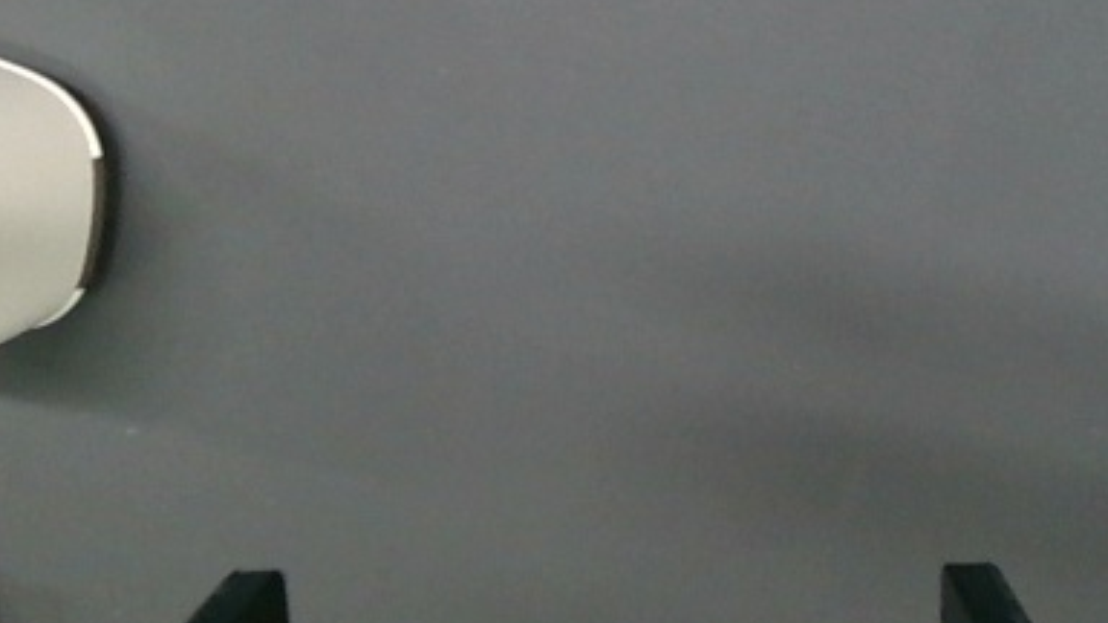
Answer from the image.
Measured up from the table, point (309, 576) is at 0.0 centimeters.
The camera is 53.8 centimeters above the table.
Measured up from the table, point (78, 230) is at 3.0 centimeters.
